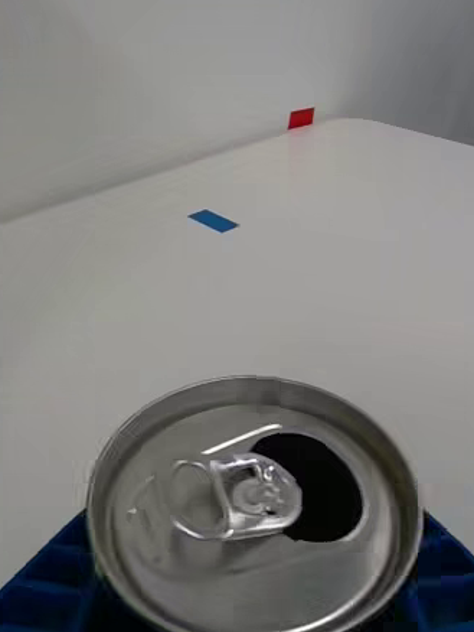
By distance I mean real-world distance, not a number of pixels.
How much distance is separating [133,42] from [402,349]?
31.2 centimetres

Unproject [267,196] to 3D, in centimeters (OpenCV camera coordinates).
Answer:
(2.5, -9.6, 45.7)

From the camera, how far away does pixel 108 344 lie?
0.29m

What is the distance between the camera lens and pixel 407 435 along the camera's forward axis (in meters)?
0.24

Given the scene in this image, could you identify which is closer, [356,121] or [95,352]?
[95,352]

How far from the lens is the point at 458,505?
0.693 ft

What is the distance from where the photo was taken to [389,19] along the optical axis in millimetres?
659

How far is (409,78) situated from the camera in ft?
2.45

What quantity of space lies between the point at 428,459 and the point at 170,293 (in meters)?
0.17

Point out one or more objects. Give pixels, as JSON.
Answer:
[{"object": "can", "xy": [254, 540]}]

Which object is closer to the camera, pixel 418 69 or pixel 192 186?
pixel 192 186

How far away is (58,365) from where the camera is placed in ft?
0.90

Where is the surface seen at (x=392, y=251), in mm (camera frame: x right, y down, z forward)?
(106, -44, 384)

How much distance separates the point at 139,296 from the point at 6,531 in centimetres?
15.8

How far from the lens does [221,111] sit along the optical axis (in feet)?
1.73

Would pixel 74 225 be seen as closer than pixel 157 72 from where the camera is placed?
Yes

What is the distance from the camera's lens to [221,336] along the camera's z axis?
298mm

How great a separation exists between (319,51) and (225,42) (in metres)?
0.14
